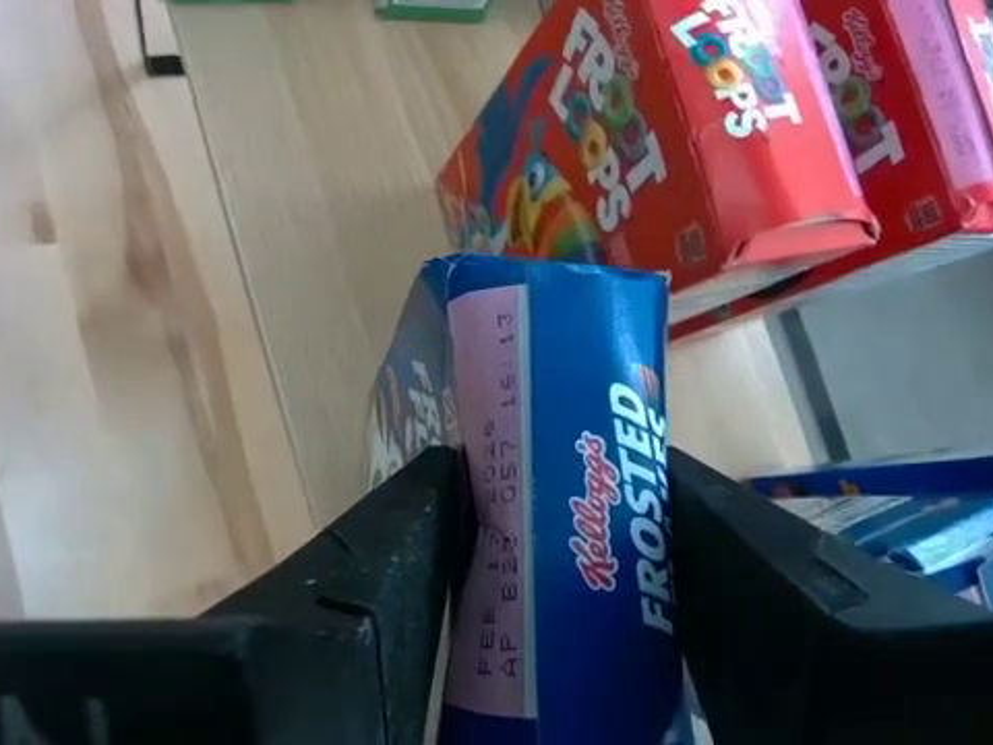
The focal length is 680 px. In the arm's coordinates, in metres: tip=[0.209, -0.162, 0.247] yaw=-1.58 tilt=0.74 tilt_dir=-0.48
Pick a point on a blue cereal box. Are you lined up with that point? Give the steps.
Blue cereal box: pixel (522, 365)
Spot straight below the gripper: (569, 485)
Offset right in the image ≈ -0.016 m
Offset up in the image ≈ 0.013 m
Image right, in the arm's axes = (cos(yaw), sin(yaw)) = (cos(-1.58), sin(-1.58)) = (-0.009, -1.000)
Image up, in the arm's axes = (-sin(yaw), cos(yaw)) = (1.000, -0.009)
Move = offset right × image right + offset up × image up = -0.016 × (-0.009, -1.000) + 0.013 × (1.000, -0.009) = (0.013, 0.016) m
New position = tip + move = (0.209, -0.162) + (0.013, 0.016) = (0.222, -0.146) m
Length of the move = √(0.013² + 0.016²) = 0.021 m
Lined up (within 0.02 m)? 0.021 ≥ 0.02, so no
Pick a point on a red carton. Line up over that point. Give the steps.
Red carton: pixel (652, 154)
Spot straight below the gripper: (569, 485)
Offset right in the image ≈ 0.020 m
Offset up in the image ≈ 0.066 m
Image right, in the arm's axes = (cos(yaw), sin(yaw)) = (cos(-1.58), sin(-1.58)) = (-0.009, -1.000)
Image up, in the arm's axes = (-sin(yaw), cos(yaw)) = (1.000, -0.009)
Move = offset right × image right + offset up × image up = 0.020 × (-0.009, -1.000) + 0.066 × (1.000, -0.009) = (0.066, -0.021) m
New position = tip + move = (0.209, -0.162) + (0.066, -0.021) = (0.275, -0.183) m
Length of the move = √(0.066² + (-0.021)²) = 0.069 m
Lined up before moving (within 0.02 m)? 0.069 ≥ 0.02, so no
